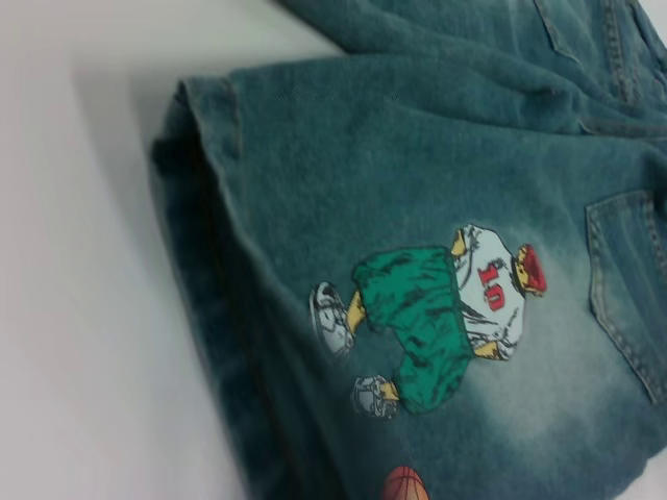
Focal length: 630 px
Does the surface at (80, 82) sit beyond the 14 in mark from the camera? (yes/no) no
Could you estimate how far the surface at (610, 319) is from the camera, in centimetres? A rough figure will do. 35 cm
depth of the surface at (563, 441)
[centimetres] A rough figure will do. 29 cm
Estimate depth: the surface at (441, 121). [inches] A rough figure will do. 10 in
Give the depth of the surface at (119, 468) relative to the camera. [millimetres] 149 mm
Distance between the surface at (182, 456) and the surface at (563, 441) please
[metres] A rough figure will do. 0.19 m
